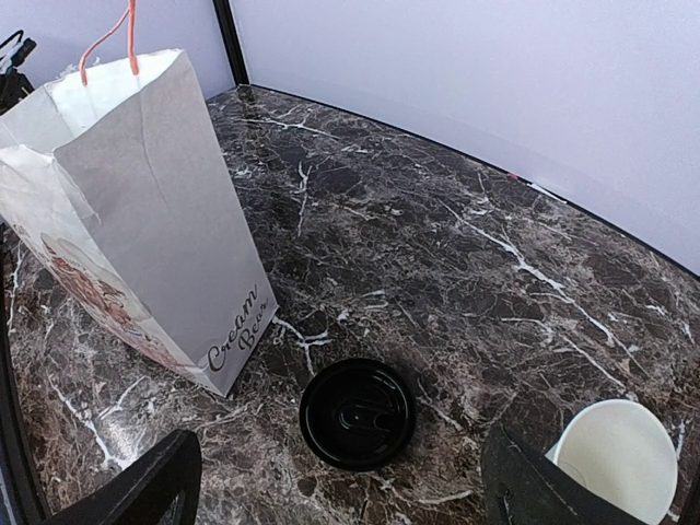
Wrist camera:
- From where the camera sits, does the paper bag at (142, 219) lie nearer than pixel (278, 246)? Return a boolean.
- true
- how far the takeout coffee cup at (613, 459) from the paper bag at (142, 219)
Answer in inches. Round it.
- Approximately 13 inches.
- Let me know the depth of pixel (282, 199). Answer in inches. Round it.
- About 20 inches from the camera.
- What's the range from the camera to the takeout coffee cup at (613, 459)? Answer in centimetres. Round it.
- Estimated at 17 centimetres.
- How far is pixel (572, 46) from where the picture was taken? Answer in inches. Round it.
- Roughly 13 inches from the viewpoint.
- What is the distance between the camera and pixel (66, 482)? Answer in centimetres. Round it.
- I'd estimate 26 centimetres.
